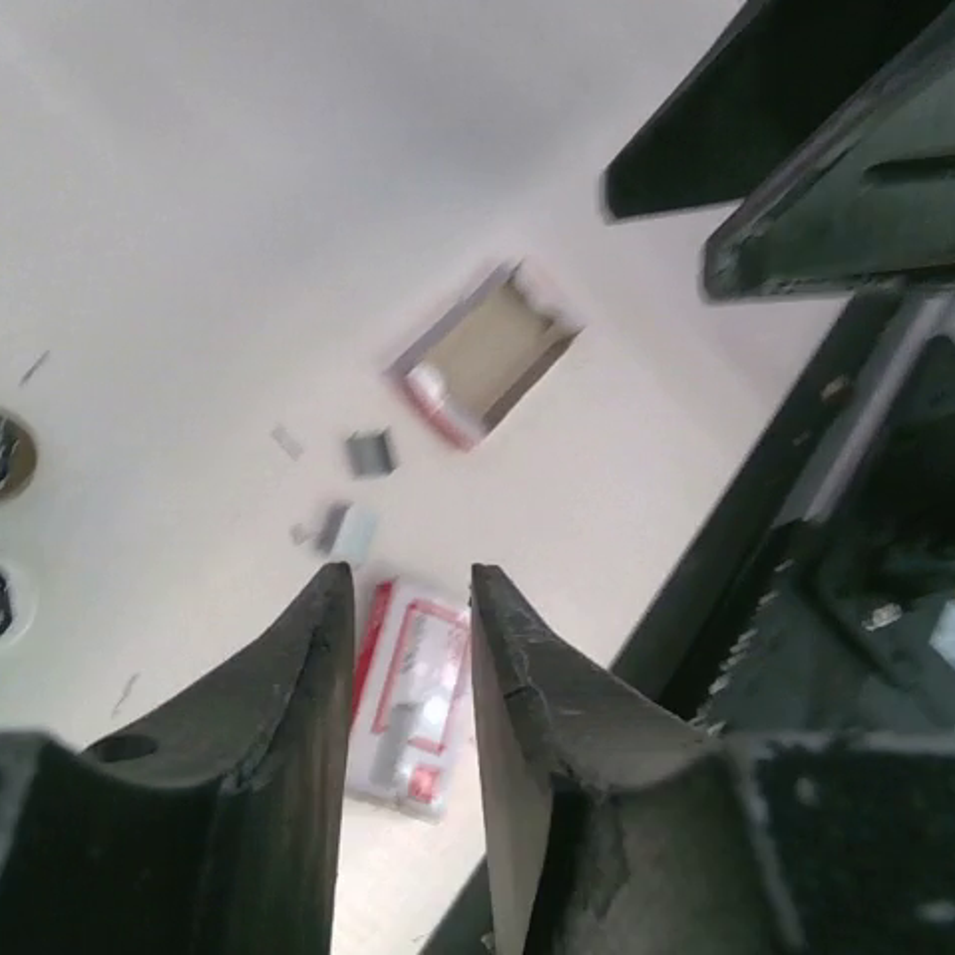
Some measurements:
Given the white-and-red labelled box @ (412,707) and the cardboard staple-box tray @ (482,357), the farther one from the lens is the cardboard staple-box tray.
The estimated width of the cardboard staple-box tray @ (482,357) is 0.044 m.
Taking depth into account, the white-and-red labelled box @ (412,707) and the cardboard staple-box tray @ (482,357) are 0.139 m apart.
